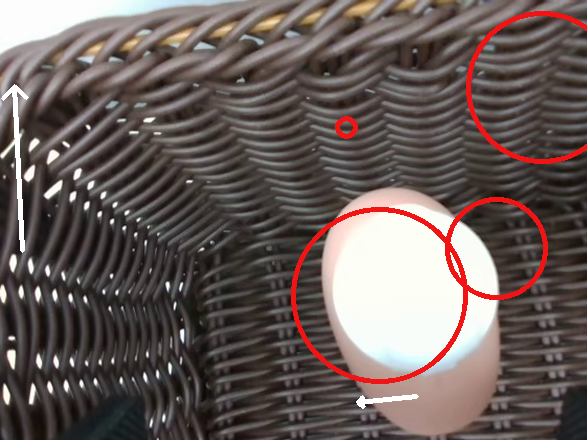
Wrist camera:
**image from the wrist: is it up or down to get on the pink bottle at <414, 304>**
Should be up.

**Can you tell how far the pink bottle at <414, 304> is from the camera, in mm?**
Roughly 89 millimeters.

